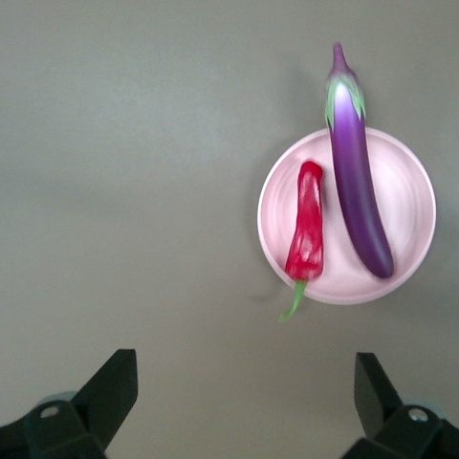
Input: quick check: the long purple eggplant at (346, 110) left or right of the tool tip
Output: right
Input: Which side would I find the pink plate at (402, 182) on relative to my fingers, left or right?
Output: right
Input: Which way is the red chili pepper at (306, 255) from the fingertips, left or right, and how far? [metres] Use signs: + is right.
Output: 0.051
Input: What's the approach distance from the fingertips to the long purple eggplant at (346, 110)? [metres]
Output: 0.203
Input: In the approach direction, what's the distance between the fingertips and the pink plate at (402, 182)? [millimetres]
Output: 259
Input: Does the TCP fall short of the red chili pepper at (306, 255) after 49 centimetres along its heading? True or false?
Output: false
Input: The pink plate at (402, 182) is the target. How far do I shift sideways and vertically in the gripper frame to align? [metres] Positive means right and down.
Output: (0.158, -0.098)
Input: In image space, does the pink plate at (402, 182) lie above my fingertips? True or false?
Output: true
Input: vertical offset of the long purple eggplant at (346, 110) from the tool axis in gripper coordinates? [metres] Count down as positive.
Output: -0.162
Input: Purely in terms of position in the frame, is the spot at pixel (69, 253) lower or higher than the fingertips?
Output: higher
